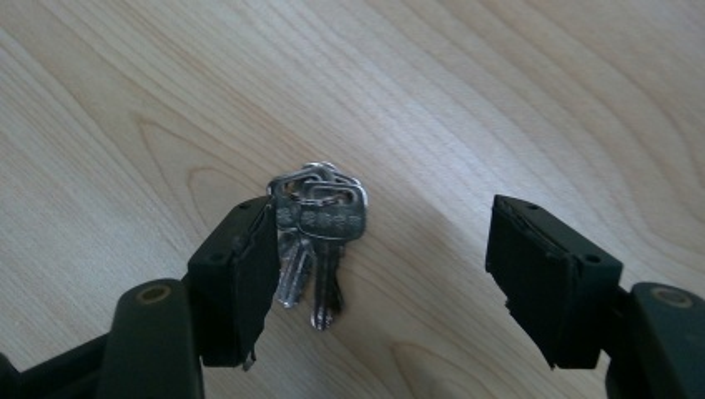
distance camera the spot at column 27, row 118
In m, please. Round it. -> approximately 0.14 m
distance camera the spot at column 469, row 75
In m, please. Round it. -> approximately 0.14 m
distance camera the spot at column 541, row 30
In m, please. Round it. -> approximately 0.14 m
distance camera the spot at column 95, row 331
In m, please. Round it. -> approximately 0.14 m
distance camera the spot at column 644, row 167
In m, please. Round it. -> approximately 0.13 m
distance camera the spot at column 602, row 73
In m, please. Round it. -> approximately 0.13 m
